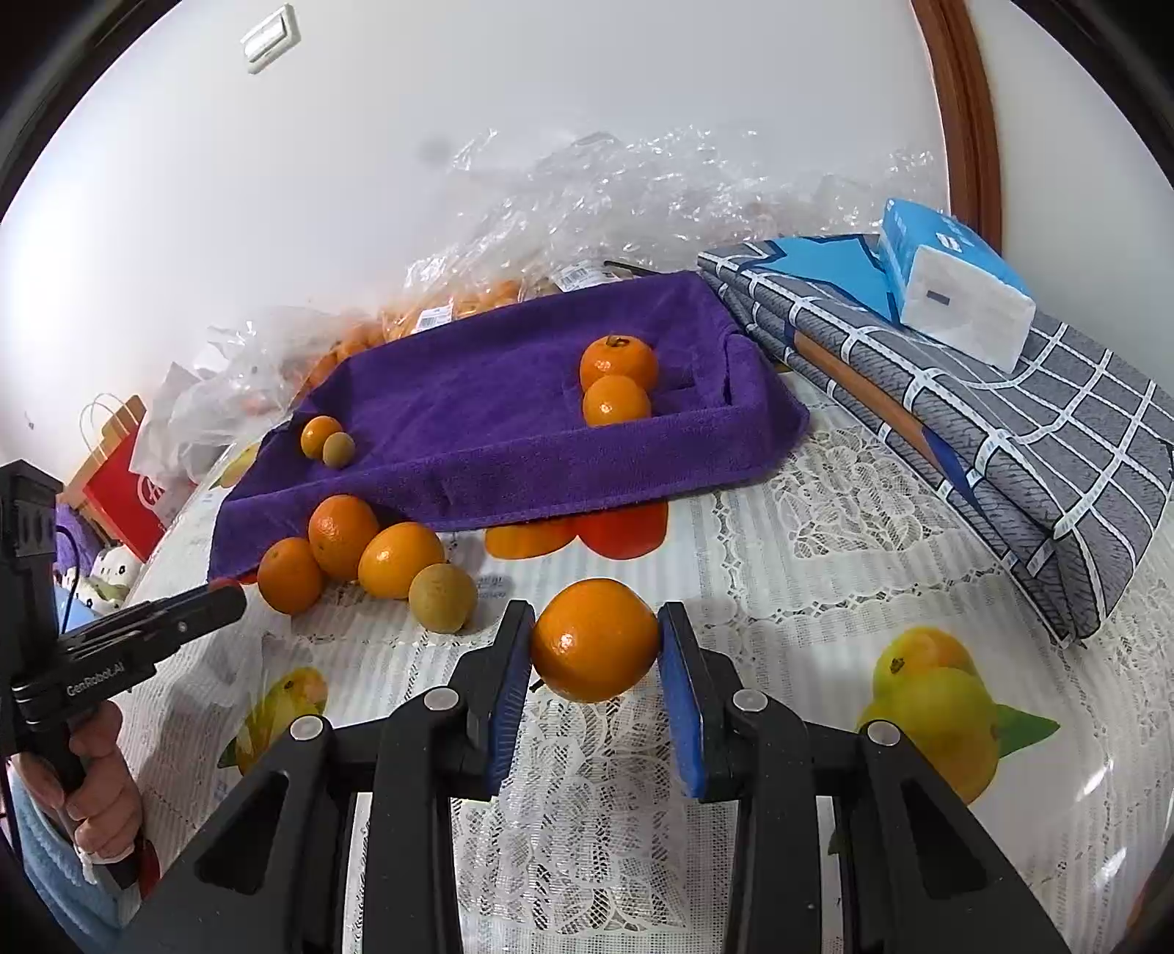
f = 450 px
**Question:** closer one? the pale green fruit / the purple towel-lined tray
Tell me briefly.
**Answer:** The closer one is the pale green fruit.

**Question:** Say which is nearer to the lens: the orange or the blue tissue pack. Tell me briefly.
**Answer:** The orange sits closer.

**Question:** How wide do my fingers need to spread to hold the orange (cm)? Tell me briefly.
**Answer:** Somewhere near 3.2 centimeters.

